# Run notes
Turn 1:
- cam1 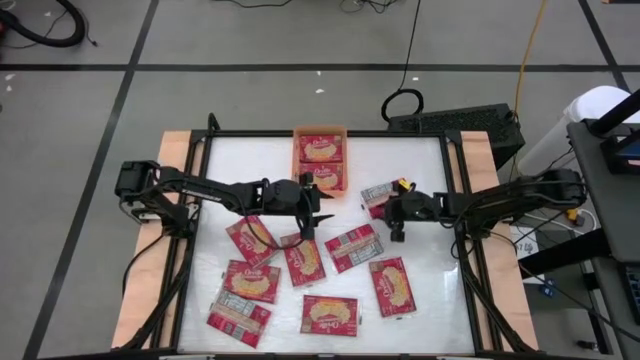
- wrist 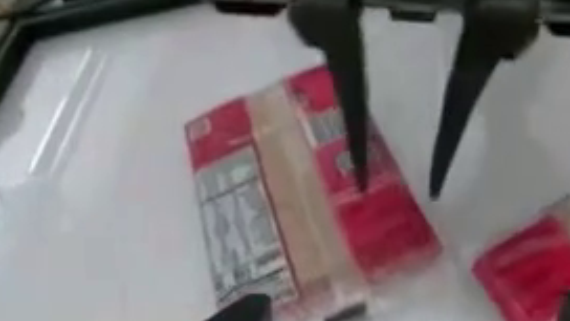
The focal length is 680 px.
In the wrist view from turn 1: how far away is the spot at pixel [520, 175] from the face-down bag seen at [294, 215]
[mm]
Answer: 112 mm
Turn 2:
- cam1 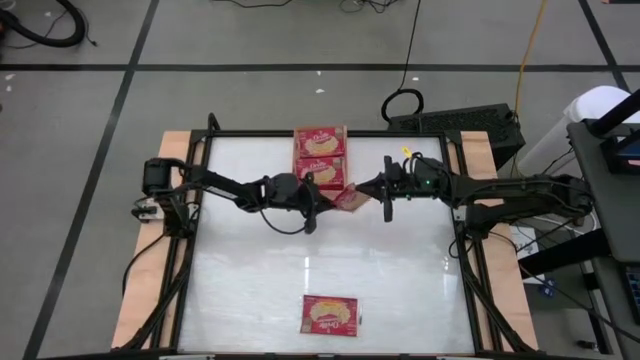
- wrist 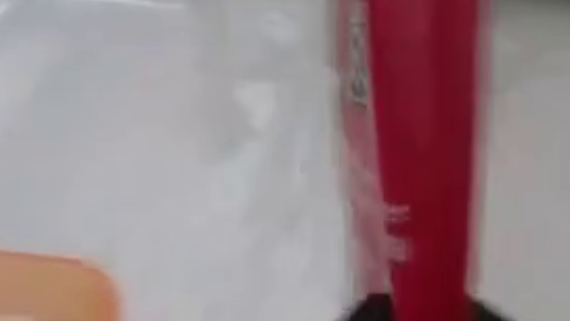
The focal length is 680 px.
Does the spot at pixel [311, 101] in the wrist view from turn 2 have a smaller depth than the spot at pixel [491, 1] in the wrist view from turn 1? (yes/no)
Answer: no
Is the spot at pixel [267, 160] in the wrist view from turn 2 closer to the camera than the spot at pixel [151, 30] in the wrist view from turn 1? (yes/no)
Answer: yes
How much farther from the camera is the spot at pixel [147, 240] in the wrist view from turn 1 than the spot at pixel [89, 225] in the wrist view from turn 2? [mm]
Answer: 98 mm
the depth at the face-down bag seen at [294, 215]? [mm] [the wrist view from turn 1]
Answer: 333 mm
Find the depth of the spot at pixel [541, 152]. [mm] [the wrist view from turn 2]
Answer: 316 mm
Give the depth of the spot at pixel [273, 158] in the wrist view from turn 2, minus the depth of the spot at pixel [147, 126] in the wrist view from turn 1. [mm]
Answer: -137 mm
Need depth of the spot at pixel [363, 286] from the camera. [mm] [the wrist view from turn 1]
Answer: 297 mm
